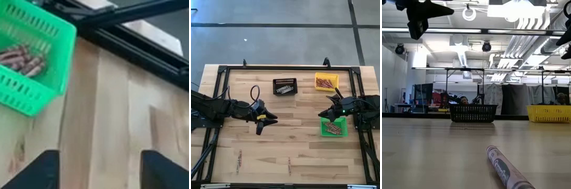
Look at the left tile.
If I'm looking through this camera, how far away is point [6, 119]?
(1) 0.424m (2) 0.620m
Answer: 1
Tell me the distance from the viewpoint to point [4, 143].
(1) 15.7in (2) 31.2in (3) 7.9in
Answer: 1
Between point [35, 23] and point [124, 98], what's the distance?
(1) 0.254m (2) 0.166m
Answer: 2
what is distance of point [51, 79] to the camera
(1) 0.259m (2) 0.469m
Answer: 2
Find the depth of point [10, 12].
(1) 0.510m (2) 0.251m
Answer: 1
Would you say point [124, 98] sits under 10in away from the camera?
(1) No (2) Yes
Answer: 1
